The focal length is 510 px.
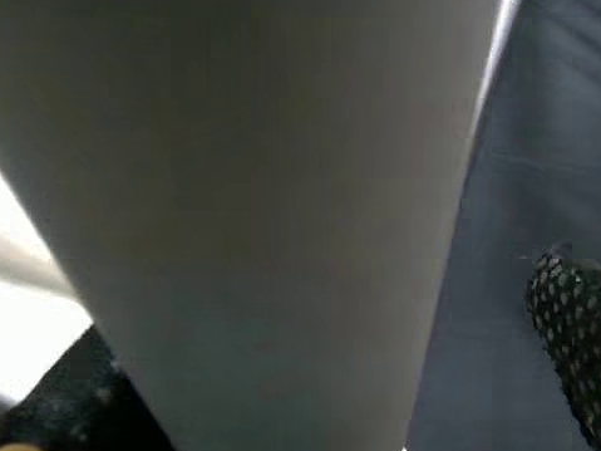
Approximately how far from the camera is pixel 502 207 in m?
0.23

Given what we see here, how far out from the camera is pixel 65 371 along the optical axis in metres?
0.07

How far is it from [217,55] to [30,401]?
0.157 ft

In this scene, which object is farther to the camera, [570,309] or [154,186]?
[570,309]

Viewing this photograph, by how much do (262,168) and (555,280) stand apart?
0.222 feet

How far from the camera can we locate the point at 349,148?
43mm

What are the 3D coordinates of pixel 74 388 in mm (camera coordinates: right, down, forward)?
(-27, 19, 62)

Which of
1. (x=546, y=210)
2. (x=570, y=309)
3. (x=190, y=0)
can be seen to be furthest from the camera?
(x=546, y=210)

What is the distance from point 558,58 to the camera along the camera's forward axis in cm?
32.5

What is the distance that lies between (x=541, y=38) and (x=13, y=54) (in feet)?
1.22

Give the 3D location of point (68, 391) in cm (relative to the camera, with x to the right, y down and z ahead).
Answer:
(-2.8, 2.0, 6.2)

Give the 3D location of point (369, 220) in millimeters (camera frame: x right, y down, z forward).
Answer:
(6, 0, 46)

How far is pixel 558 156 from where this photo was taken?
0.26 meters

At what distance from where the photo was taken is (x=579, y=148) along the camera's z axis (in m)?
0.26

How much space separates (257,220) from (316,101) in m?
0.01

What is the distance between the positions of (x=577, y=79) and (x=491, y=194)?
131 mm

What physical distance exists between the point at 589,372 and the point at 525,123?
0.759 feet

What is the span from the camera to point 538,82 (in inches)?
12.03

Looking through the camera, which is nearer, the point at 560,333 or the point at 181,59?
the point at 181,59

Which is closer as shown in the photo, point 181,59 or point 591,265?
point 181,59

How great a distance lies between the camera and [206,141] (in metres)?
0.04

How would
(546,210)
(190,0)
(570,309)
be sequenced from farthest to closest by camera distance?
(546,210), (570,309), (190,0)

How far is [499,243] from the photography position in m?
0.21
